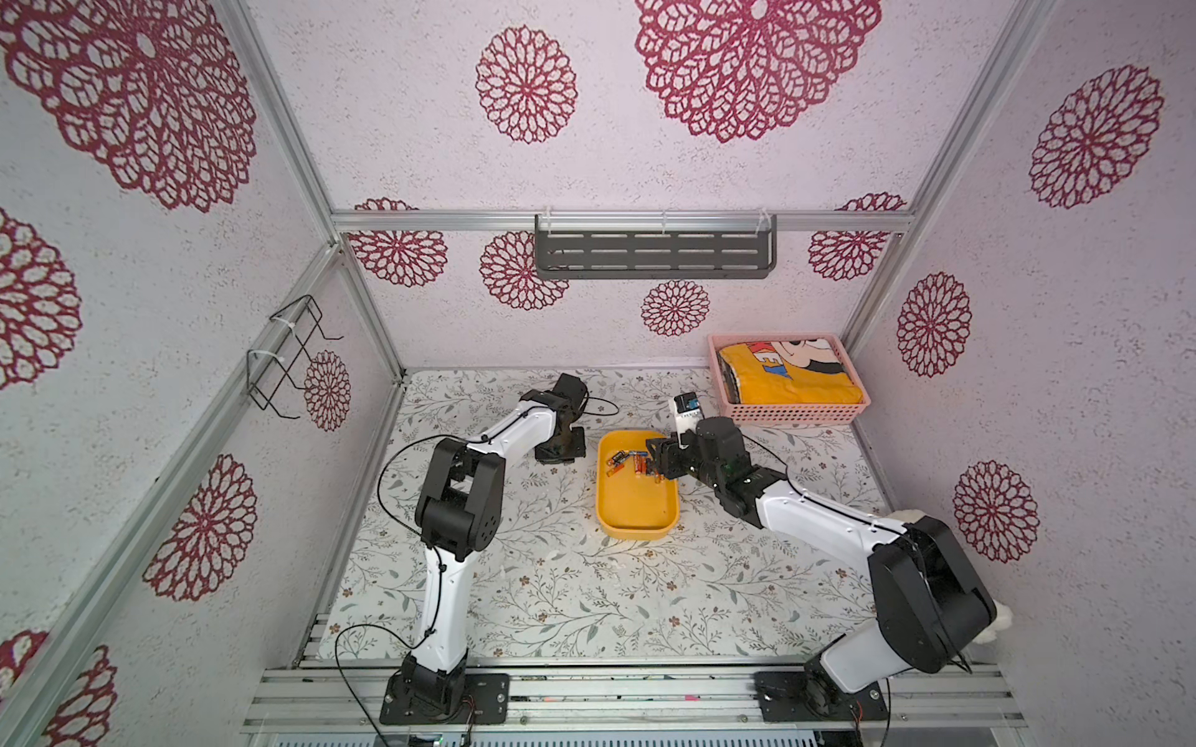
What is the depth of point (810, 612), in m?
0.847
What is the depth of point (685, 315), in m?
1.173
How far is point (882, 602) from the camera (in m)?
0.477
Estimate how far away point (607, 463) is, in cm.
104.4
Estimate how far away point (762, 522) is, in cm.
64.0
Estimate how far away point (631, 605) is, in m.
0.857
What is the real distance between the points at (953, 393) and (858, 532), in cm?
57.3
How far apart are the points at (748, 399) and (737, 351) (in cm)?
16.8
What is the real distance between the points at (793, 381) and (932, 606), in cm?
72.3
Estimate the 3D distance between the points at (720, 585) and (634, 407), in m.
0.467
